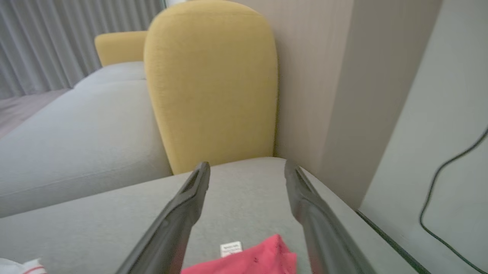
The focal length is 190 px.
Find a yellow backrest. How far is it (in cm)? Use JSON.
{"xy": [210, 87], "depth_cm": 40.0}
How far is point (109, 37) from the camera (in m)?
2.095
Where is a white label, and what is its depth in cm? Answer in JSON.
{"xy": [231, 249], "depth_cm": 23.8}
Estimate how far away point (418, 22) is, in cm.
34.1
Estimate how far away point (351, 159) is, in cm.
47.0
